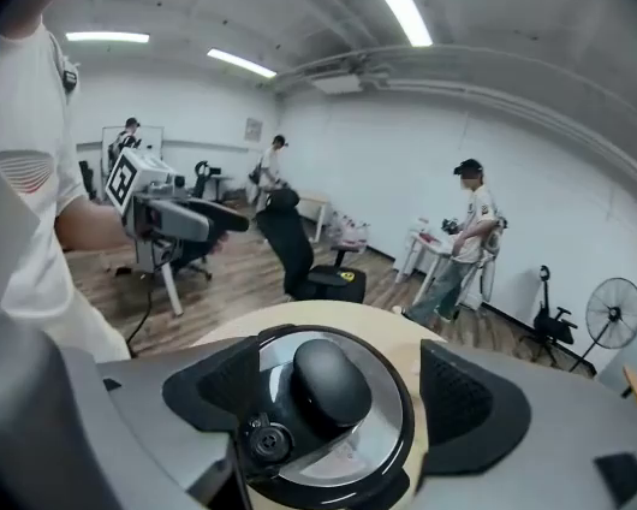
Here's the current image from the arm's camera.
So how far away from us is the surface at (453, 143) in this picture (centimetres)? Roughly 196 cm from the viewpoint.
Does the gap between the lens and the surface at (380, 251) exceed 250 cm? Yes
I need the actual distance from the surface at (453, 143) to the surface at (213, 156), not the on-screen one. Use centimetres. 482 cm or so.
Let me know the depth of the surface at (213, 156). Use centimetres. I'd say 369 cm.
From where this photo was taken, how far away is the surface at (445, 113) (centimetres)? Looks like 191 cm.
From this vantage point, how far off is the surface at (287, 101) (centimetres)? 398 cm or so.
